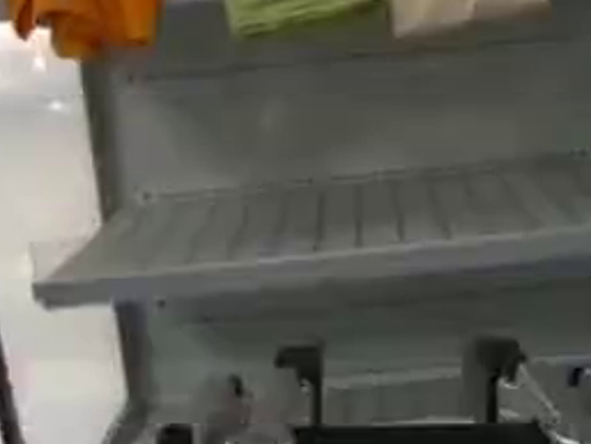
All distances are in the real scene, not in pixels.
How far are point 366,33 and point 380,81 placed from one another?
8.3cm

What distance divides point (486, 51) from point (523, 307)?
0.45 metres

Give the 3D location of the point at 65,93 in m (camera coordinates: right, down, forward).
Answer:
(-0.447, -0.254, 1.550)

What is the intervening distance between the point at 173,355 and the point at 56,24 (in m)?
0.68

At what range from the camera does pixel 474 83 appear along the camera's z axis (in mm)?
1258

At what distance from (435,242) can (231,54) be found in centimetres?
53.4

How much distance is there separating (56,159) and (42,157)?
0.096 ft

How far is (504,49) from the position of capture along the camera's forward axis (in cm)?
123.8

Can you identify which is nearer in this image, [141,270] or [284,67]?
[141,270]

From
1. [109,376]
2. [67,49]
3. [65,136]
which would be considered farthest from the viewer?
[65,136]

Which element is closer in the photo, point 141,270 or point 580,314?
point 141,270

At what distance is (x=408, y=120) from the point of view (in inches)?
50.58

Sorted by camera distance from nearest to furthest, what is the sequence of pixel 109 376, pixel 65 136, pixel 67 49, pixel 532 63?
pixel 67 49, pixel 532 63, pixel 109 376, pixel 65 136

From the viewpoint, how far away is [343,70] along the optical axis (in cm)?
127.4

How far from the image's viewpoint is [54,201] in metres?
1.61

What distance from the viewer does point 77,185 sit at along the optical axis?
1592mm

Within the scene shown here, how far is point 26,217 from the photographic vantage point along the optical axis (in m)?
1.63

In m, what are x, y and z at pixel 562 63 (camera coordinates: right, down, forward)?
(0.449, -0.267, 1.233)

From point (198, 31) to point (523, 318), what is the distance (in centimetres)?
74.6

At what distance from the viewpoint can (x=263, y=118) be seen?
1307 millimetres

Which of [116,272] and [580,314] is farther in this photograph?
[580,314]

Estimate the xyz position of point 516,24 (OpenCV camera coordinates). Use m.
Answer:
(0.367, -0.328, 1.224)

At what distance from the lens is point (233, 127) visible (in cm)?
131.5
